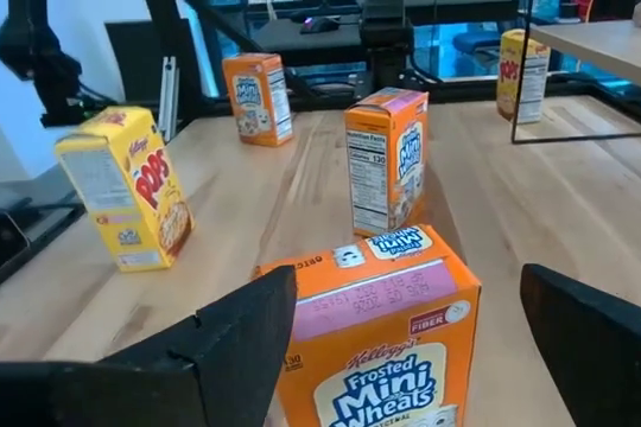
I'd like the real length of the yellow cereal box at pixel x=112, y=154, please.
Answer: 131mm.
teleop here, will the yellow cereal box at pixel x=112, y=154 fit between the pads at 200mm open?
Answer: Yes.
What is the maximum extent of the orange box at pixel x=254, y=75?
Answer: 126mm.
